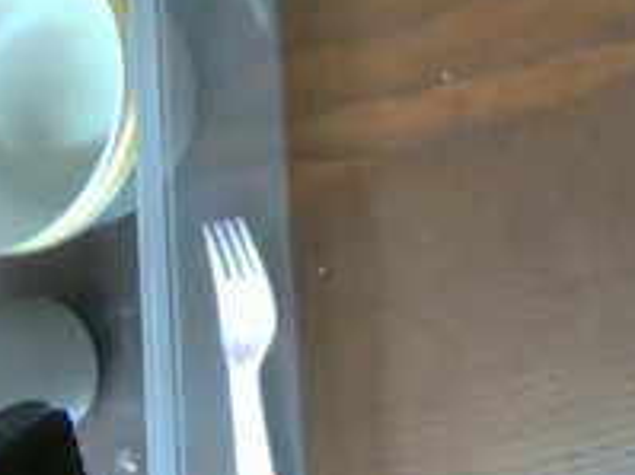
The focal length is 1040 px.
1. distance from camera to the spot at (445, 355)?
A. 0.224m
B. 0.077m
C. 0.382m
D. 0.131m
C. 0.382m
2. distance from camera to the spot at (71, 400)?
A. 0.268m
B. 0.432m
B. 0.432m
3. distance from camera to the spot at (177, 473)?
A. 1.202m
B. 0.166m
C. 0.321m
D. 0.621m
C. 0.321m
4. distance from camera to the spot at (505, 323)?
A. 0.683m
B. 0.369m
B. 0.369m
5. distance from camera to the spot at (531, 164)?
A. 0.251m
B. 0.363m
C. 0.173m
B. 0.363m
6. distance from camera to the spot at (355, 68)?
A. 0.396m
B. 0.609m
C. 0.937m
A. 0.396m
